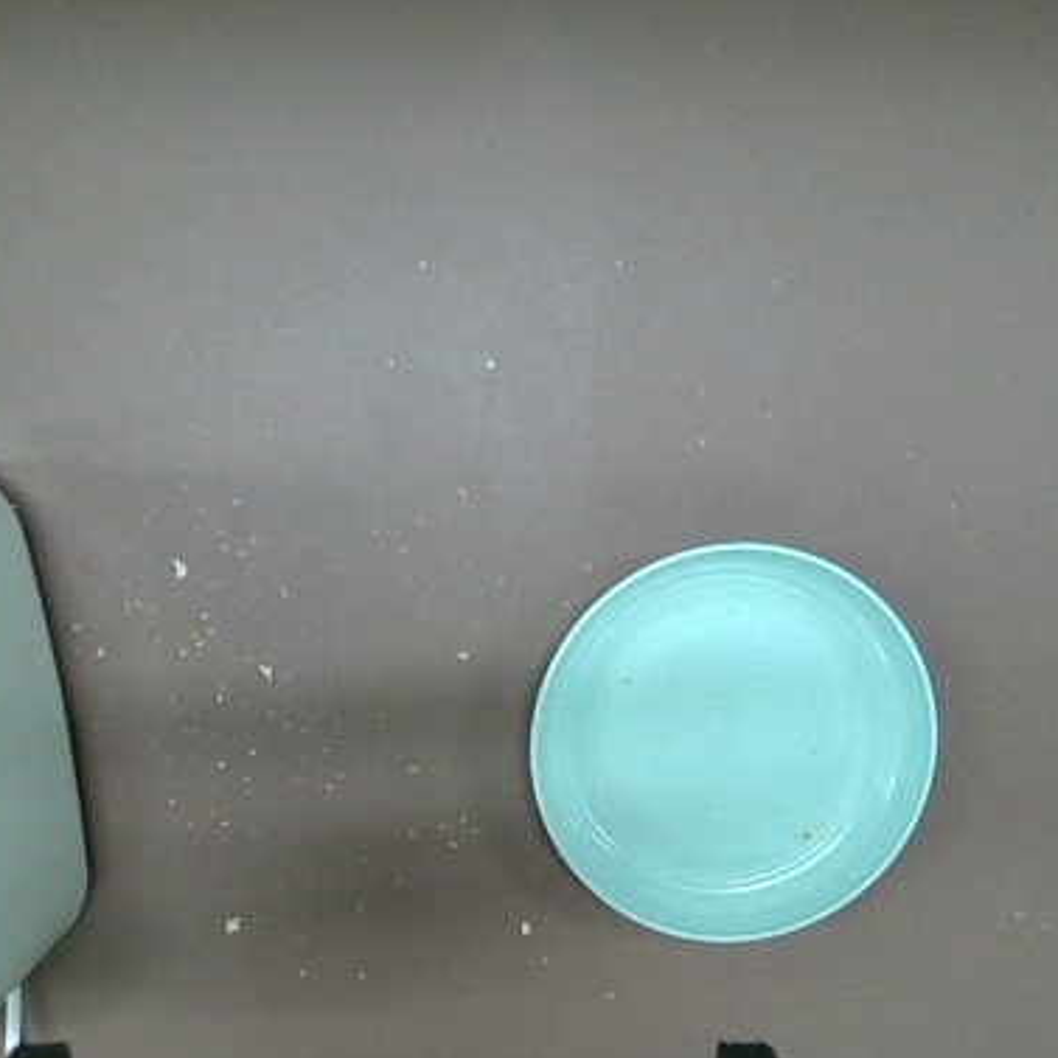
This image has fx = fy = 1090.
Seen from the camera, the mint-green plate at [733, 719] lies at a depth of 0.54 metres.
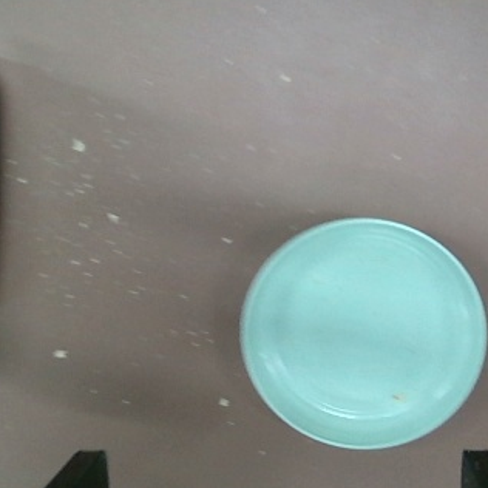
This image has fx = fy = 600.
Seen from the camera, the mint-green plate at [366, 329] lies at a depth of 0.51 metres.
